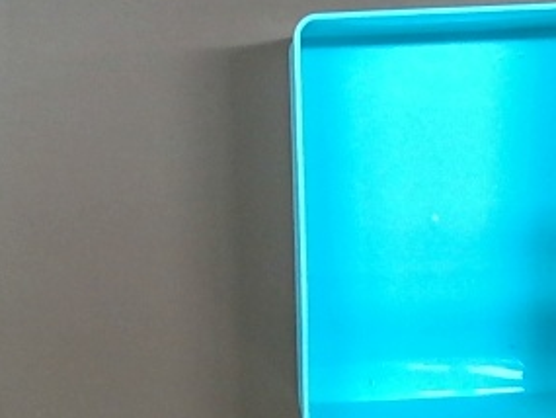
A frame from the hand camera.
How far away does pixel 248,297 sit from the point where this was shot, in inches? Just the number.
24.3

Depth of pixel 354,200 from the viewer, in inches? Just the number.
23.9

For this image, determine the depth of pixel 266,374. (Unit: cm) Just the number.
63.0

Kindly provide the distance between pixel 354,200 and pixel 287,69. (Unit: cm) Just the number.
11.5

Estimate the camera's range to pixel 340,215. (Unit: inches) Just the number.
24.0

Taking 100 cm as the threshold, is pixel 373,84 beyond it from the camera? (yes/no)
no

